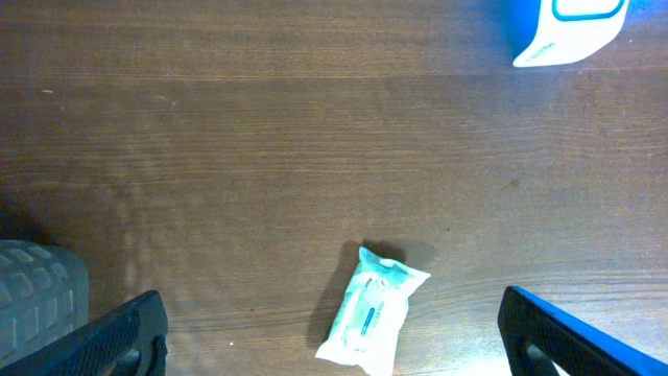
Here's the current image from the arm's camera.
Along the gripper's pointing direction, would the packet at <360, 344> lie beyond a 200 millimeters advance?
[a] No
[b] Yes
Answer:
[a]
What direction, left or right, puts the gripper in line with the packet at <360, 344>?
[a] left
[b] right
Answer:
[b]
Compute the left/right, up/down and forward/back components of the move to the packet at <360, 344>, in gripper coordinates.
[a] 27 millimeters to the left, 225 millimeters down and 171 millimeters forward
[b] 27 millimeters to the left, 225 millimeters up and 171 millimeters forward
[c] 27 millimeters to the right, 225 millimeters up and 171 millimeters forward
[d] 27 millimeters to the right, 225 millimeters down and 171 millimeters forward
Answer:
[d]
